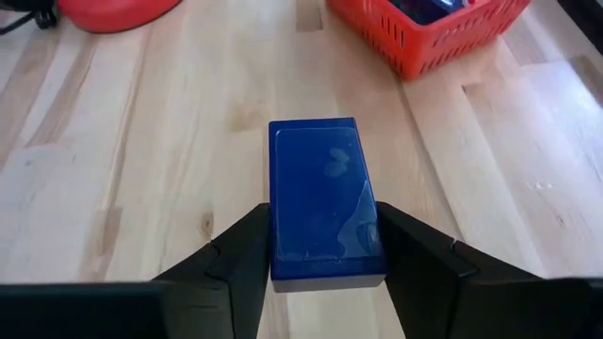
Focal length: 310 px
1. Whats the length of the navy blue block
0.061 m
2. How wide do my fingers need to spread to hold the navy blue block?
0.033 m
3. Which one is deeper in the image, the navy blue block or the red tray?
the red tray
